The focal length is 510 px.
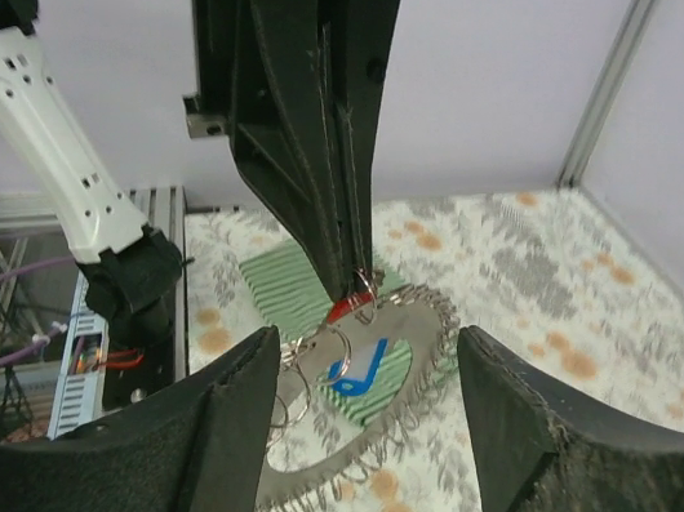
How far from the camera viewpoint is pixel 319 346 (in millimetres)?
188

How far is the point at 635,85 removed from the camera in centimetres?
81.7

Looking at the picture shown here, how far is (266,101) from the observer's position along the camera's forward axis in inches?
7.60

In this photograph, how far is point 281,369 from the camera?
0.598 ft

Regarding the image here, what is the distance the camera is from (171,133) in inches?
30.29

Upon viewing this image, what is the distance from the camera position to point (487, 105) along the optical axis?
0.851m

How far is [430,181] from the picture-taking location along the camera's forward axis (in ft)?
3.059

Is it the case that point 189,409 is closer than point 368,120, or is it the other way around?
point 189,409

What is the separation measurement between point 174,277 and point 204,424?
47.6 cm

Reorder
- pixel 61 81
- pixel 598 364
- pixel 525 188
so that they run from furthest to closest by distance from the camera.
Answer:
pixel 525 188 > pixel 61 81 > pixel 598 364

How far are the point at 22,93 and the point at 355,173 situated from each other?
0.367 metres

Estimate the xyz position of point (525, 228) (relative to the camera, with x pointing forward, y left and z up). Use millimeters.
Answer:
(825, -306, 45)

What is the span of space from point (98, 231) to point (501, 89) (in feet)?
2.161

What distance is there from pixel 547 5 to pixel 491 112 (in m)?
0.180

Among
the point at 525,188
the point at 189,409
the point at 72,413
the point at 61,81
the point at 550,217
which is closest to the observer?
the point at 189,409

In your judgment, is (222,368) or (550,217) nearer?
(222,368)

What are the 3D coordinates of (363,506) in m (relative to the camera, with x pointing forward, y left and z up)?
(0.469, -0.020, -0.237)

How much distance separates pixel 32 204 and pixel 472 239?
662mm

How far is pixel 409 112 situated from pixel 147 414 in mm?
802

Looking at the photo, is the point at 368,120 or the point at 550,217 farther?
the point at 550,217

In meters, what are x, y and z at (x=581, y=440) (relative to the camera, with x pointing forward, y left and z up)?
(0.064, -0.032, -0.024)

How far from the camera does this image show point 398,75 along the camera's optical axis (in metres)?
0.783

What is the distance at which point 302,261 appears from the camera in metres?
0.684
